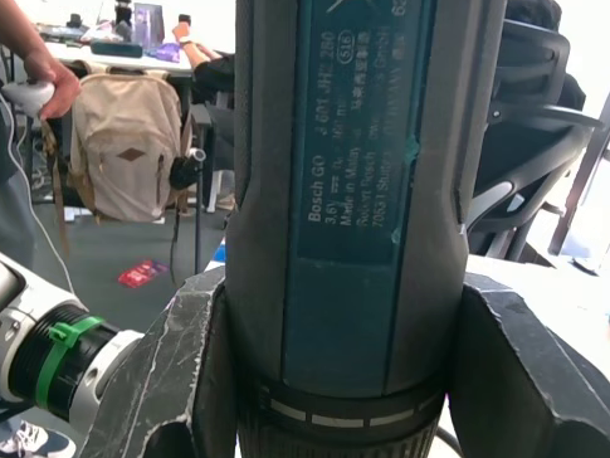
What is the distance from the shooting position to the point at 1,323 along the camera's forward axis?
0.840ft

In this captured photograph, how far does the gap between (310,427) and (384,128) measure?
0.046 m

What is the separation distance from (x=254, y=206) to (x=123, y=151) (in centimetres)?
127.2

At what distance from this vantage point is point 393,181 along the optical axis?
2.43 inches

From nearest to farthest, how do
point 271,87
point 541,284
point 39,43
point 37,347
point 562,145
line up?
point 271,87 < point 37,347 < point 541,284 < point 39,43 < point 562,145

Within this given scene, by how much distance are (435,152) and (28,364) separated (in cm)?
25.9

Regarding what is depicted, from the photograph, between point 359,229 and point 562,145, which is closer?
point 359,229

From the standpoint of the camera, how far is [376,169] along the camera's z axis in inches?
2.41

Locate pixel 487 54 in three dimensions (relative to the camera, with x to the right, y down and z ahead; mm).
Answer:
(23, -22, 62)

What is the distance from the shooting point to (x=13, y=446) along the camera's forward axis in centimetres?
100.6

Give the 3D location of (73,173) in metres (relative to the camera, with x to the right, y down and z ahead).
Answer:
(-0.604, -0.146, 1.288)

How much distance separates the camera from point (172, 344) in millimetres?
65

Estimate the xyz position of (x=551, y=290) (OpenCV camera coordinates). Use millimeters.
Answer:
(311, 77, 625)

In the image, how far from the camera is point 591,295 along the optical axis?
0.635m

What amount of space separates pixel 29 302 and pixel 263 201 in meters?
0.250

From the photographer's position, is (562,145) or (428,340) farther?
(562,145)

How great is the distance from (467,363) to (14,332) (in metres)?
0.254

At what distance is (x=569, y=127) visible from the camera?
1037 mm

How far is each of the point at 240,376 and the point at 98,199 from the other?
4.503 ft

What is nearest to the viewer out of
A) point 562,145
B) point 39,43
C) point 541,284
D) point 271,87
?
point 271,87

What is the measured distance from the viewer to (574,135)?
41.45 inches

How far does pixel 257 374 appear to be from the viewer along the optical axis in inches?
2.96

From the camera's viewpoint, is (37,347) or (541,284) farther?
(541,284)
